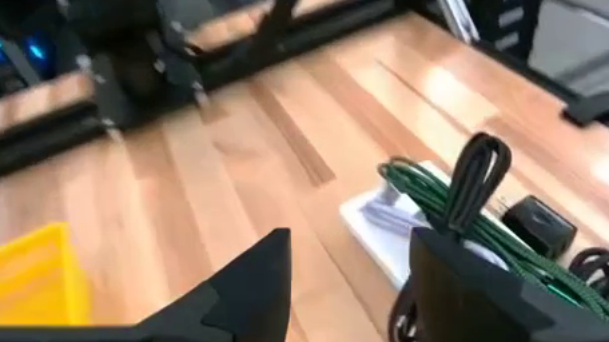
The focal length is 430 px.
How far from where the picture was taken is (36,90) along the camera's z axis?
0.622m

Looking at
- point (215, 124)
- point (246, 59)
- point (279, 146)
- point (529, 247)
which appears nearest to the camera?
point (529, 247)

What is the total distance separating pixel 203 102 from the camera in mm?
518

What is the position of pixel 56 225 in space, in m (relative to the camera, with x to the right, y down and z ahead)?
(-0.193, 0.042, 0.340)

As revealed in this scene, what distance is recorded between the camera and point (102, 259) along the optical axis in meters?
0.384

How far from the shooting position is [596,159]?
0.359 meters

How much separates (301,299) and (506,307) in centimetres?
26.8

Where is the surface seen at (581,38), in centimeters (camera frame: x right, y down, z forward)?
(122.6, -58.8, 186.9)

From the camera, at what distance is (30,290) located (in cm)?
36.2

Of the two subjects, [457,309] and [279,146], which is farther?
[279,146]

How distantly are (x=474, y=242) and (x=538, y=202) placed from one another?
0.231 feet

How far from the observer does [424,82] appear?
480 mm

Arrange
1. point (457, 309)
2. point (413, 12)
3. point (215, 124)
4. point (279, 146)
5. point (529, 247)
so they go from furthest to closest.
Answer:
point (413, 12) → point (215, 124) → point (279, 146) → point (529, 247) → point (457, 309)

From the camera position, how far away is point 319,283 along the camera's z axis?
12.87 inches

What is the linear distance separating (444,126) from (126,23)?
337 millimetres

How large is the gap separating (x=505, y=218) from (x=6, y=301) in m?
0.399

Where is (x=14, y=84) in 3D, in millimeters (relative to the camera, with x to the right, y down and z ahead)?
(-1453, -431, 2184)

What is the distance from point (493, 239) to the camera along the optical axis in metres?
0.272

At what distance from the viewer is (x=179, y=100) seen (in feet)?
1.672

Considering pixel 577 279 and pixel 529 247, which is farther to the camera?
pixel 529 247

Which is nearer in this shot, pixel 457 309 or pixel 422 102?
pixel 457 309

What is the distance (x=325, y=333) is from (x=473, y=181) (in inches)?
5.65

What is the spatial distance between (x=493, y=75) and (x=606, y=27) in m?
1.908
